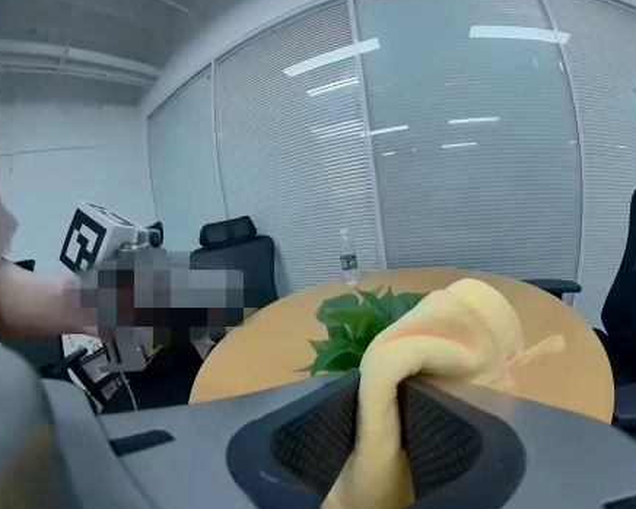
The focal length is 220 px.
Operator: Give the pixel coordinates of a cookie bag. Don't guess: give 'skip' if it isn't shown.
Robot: skip
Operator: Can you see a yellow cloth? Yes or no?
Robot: Yes.
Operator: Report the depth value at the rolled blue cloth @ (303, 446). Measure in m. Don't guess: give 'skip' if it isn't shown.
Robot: skip
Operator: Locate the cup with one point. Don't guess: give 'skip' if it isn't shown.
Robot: skip
